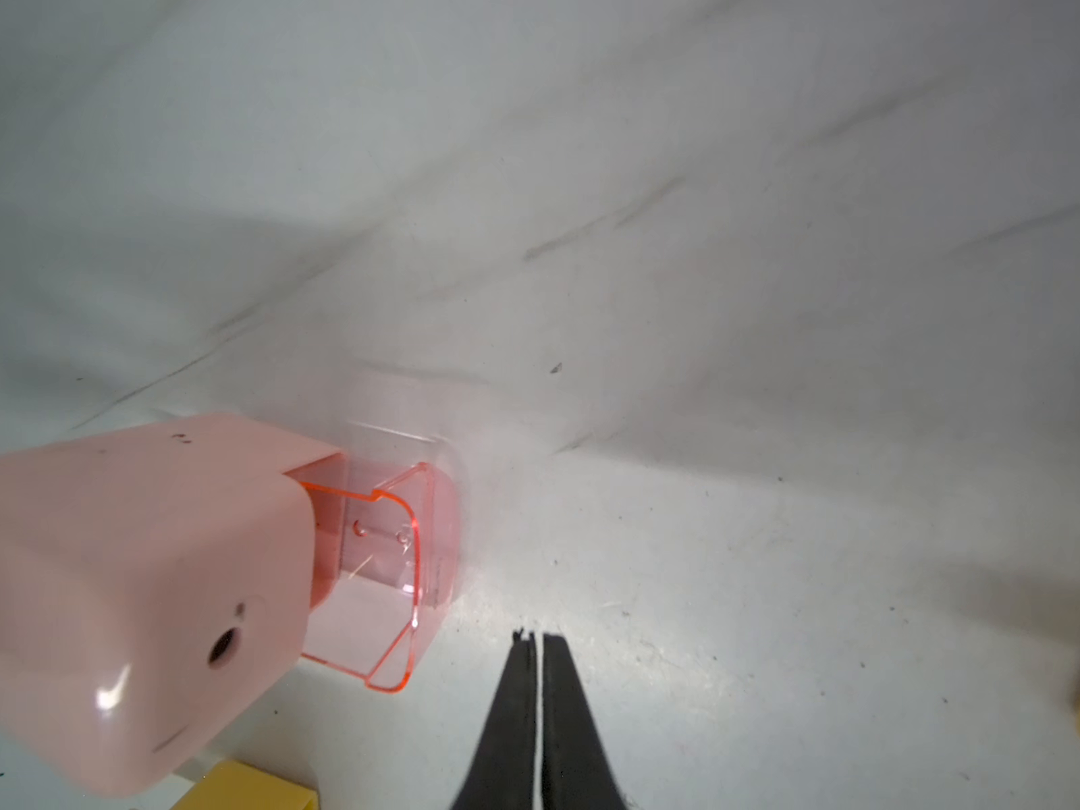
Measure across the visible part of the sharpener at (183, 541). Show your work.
Actual size ≈ 8.1 cm
Endpoints: (159, 423), (221, 727)
Apparent size = √((221 − 159)² + (727 − 423)²) = 310 px
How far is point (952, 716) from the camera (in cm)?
12.0
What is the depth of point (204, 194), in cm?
15.7
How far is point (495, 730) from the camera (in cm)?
7.0
